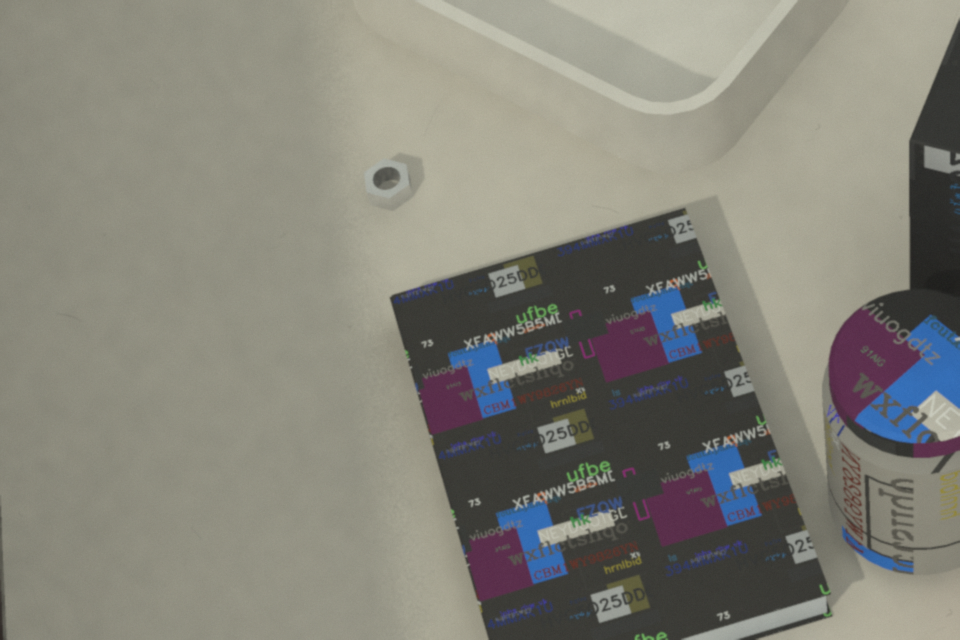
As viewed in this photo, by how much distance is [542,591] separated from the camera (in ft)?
3.328

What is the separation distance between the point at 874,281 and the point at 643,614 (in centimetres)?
18.9

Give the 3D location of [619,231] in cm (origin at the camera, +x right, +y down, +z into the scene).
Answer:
(5.9, -3.8, 110.0)

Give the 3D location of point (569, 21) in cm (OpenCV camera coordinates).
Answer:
(4.1, -13.7, 118.7)

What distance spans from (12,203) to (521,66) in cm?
24.2

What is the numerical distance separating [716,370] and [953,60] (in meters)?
0.173

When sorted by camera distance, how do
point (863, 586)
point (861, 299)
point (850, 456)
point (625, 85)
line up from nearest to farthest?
1. point (850, 456)
2. point (863, 586)
3. point (861, 299)
4. point (625, 85)

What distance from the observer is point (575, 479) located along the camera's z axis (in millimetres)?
1039

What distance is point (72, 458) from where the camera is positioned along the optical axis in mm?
1103

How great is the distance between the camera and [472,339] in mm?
1082

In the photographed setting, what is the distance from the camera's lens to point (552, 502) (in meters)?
1.035

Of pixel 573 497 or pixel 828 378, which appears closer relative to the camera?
pixel 828 378

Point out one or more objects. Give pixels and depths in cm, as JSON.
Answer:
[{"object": "book", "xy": [608, 446], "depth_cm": 104.5}]

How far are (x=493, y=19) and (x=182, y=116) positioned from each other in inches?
5.91

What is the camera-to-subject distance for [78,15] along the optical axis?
1.236 m

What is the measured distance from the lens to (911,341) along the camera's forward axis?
3.117 ft

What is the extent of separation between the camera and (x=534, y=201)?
1.140m

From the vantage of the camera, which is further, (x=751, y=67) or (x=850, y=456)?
(x=751, y=67)
